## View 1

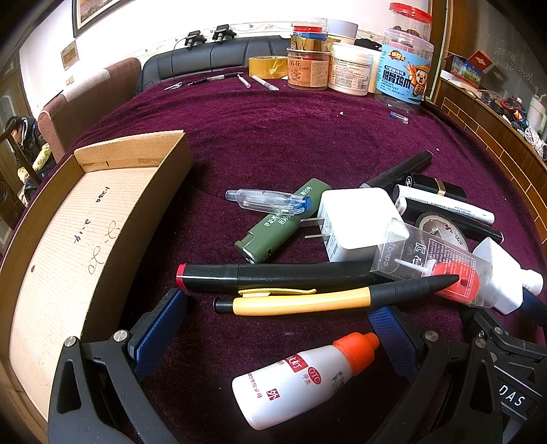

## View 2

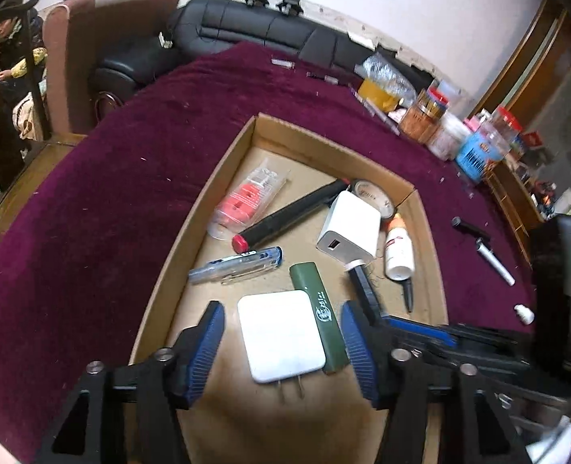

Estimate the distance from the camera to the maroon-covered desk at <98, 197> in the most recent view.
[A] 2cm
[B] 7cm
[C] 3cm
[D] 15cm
[D] 15cm
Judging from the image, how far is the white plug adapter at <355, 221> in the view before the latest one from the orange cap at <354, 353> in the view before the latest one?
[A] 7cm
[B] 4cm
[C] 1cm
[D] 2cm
[A] 7cm
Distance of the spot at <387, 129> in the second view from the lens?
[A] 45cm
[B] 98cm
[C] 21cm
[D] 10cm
[A] 45cm
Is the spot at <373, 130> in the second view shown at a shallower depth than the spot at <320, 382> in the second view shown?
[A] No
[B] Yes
[A] No
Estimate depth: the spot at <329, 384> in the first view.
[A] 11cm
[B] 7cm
[B] 7cm
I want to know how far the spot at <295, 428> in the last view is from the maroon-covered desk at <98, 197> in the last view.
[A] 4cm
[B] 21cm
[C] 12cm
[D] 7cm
[B] 21cm
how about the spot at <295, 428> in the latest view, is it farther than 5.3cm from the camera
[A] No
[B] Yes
[B] Yes
